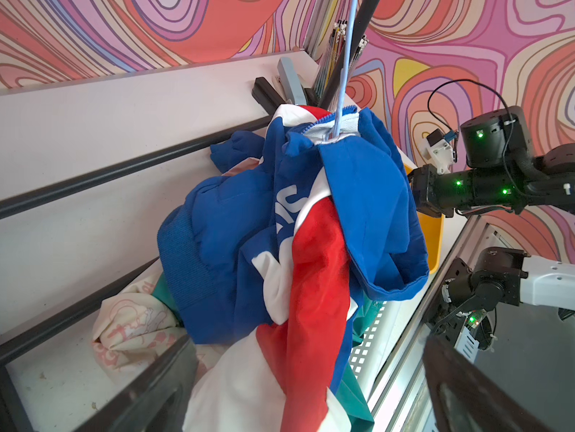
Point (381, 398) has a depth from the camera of 364 millimeters.
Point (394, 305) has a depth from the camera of 319 millimeters.
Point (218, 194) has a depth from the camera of 247 millimeters.
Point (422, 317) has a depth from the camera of 449 millimeters.
